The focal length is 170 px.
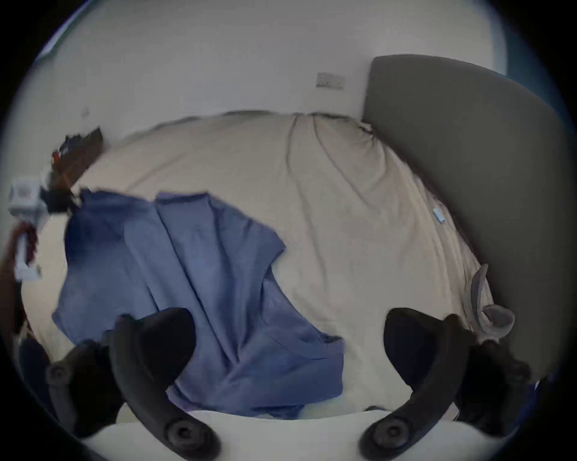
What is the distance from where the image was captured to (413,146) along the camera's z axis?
49.6 cm

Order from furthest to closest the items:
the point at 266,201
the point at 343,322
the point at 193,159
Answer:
1. the point at 193,159
2. the point at 266,201
3. the point at 343,322

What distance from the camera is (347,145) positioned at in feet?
1.948

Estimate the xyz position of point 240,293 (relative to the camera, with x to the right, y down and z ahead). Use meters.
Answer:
(-0.069, 0.091, 0.230)

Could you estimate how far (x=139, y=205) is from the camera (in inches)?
13.09

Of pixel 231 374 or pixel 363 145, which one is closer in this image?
pixel 231 374

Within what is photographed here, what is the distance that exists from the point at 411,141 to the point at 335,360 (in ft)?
2.486

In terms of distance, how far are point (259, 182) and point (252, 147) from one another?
219 mm

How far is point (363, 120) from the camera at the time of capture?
88.5 cm

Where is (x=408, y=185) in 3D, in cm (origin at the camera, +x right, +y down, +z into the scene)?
(38.4, -14.6, 44.5)

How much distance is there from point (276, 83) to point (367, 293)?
1.173 metres

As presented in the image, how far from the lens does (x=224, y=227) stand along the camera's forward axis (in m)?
0.304

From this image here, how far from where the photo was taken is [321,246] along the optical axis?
292 millimetres

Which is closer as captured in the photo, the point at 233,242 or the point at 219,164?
the point at 233,242

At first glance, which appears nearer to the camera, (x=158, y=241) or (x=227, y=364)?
(x=227, y=364)

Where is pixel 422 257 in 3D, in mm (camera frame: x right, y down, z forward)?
(278, 54, 281)

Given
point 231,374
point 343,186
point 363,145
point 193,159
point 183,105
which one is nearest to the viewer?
point 231,374

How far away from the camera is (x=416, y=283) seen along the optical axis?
0.247 metres

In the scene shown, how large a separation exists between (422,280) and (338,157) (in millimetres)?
433

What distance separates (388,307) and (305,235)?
18.8 centimetres

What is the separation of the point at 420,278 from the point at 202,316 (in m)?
0.374

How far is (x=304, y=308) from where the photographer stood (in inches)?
8.84

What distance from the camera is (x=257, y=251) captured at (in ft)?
0.909
